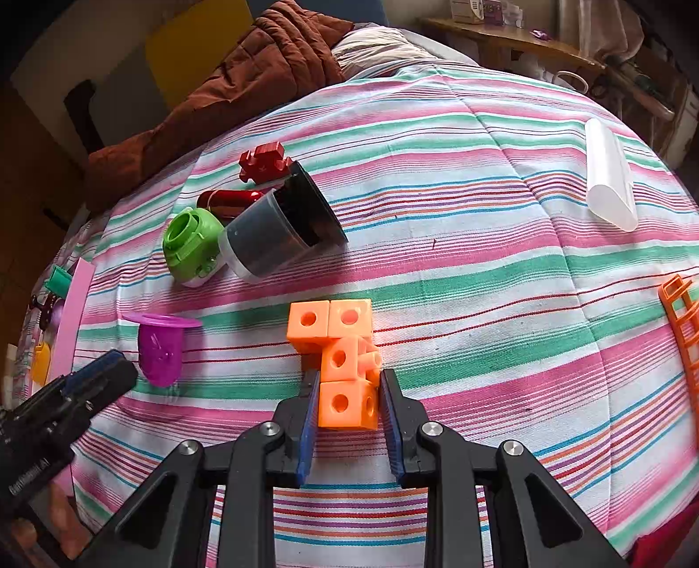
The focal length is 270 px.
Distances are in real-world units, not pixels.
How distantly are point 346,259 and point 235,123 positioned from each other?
301mm

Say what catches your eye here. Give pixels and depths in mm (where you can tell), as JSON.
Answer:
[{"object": "red cylinder", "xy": [227, 200], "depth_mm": 194}, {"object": "green toy", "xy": [192, 244], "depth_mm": 159}, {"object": "white tube", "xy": [609, 173]}, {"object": "red block", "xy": [265, 160], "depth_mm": 208}, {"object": "orange rack", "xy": [686, 332]}, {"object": "black lid", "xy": [319, 208], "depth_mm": 131}]

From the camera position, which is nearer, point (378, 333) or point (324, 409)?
point (324, 409)

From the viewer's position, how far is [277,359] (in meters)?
0.141

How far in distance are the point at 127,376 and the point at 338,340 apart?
0.126m

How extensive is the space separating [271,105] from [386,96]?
163 millimetres

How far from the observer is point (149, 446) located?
0.124 meters

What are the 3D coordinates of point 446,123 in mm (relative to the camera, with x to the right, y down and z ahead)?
(93, -158, 219)

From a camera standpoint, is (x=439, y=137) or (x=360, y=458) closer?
(x=360, y=458)

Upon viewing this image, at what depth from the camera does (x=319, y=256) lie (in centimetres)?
17.1

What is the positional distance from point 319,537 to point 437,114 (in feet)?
1.129

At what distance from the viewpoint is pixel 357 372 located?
0.348ft

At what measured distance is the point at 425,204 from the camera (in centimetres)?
17.4

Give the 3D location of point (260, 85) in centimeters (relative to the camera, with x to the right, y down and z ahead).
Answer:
(-12.1, -27.8, 28.7)

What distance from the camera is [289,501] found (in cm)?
9.9

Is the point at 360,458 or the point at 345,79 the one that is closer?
the point at 360,458

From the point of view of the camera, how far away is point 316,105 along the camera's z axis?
0.919 feet

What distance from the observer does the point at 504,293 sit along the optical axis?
130 millimetres
